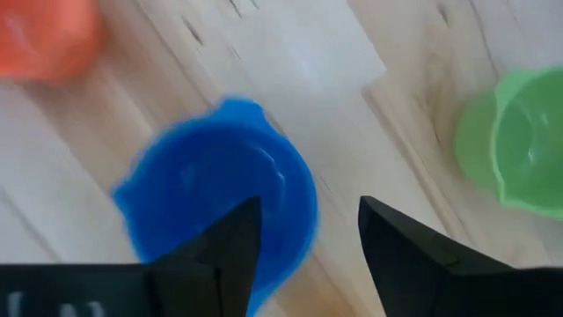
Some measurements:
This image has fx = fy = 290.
Q1. Is the green cup leftward or rightward of the gripper?
A1. right

Q2. how about the green cup, up or down from the gripper axis in the gripper cam?
A2. up

